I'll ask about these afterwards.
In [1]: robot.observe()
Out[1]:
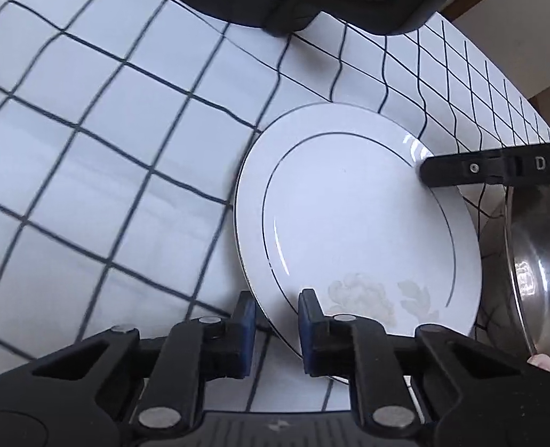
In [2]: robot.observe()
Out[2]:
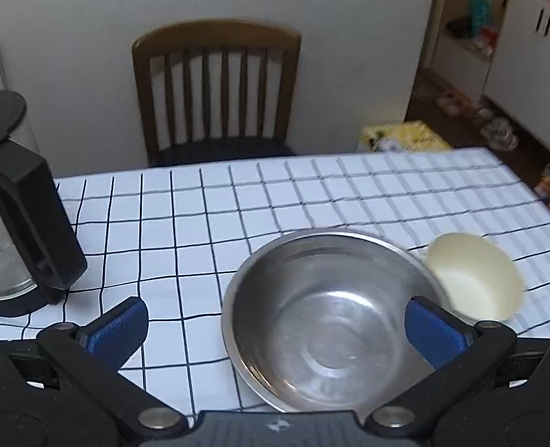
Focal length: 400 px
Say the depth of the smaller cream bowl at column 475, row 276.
approx. 402 millimetres
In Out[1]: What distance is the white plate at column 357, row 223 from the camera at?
approx. 202 millimetres
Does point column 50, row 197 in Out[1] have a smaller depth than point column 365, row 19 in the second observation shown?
yep
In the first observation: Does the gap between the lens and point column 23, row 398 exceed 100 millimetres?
nope
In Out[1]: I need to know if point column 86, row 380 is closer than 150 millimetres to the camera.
yep
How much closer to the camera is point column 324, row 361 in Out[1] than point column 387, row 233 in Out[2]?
360 millimetres
